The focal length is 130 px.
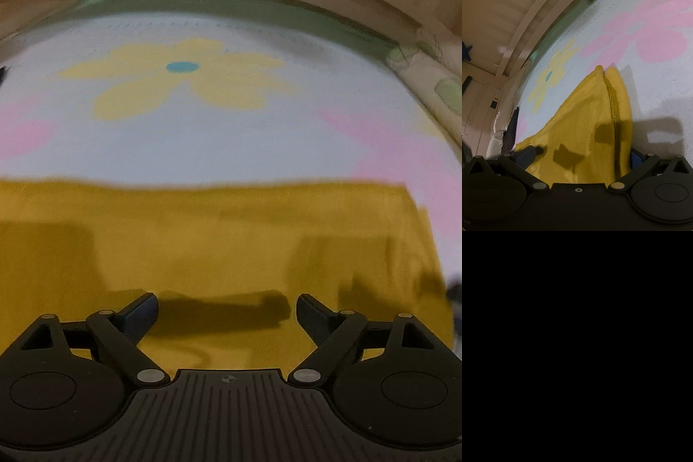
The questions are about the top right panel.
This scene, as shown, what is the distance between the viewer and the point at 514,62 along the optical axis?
1049 millimetres

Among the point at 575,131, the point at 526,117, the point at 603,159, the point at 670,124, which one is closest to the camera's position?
the point at 670,124

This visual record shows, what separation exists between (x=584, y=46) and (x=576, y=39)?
101 mm

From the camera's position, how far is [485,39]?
81.2 cm

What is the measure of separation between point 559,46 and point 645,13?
42.8 centimetres

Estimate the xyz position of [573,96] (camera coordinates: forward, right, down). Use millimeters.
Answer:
(218, -7, -31)

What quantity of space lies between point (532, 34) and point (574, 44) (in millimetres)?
656

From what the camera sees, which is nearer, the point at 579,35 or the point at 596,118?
the point at 596,118

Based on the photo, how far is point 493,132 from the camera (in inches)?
35.40

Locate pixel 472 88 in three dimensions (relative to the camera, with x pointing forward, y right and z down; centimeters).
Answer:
(97.3, -101.0, -26.7)

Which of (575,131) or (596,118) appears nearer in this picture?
(596,118)

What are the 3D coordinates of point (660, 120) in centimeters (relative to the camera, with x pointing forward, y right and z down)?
(11.2, 8.1, 0.5)

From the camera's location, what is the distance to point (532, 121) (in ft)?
1.416

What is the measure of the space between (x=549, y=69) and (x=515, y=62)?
2.534 feet

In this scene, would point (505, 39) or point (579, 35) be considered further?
point (505, 39)

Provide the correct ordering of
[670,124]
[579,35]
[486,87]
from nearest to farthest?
[670,124] → [579,35] → [486,87]

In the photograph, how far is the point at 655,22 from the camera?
15.0 centimetres

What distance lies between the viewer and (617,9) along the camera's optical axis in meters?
0.264

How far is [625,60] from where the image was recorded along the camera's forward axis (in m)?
0.182

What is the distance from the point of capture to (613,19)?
0.261 m

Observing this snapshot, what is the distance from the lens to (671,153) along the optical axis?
92 millimetres

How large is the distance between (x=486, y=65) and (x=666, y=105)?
1.453 metres

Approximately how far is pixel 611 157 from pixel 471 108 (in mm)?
1264
